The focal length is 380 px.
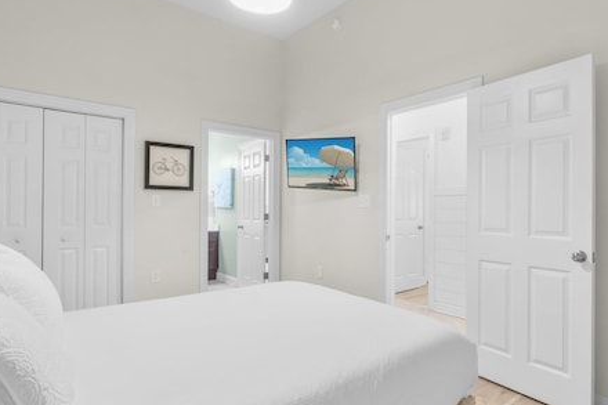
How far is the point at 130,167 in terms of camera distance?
3.71 meters

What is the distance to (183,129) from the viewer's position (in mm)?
4019

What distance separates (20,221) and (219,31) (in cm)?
262

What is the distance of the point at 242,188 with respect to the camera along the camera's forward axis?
217 inches

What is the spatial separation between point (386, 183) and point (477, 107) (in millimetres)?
1084

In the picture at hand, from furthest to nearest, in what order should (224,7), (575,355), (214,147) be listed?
(214,147), (224,7), (575,355)

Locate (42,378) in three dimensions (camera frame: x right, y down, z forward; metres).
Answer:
(-0.57, 0.39, 0.87)

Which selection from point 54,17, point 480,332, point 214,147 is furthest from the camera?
point 214,147

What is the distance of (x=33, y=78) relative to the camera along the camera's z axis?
3332 millimetres

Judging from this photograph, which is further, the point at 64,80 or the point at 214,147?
the point at 214,147

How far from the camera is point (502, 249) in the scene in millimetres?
2416

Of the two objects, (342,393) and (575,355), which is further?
(575,355)

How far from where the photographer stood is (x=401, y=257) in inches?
205

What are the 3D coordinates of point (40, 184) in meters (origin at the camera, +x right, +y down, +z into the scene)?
(-2.17, -0.14, 3.36)

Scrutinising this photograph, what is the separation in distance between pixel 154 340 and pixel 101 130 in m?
2.73

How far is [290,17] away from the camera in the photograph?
416 cm

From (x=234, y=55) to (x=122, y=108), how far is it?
136 cm

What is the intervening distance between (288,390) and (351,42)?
3.50m

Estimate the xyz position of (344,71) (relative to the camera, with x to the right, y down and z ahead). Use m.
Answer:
(0.43, -1.33, 3.88)

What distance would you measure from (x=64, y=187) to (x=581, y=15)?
404 cm

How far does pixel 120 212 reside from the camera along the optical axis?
369 centimetres

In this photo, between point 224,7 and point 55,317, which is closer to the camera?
point 55,317

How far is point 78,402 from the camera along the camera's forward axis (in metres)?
1.05
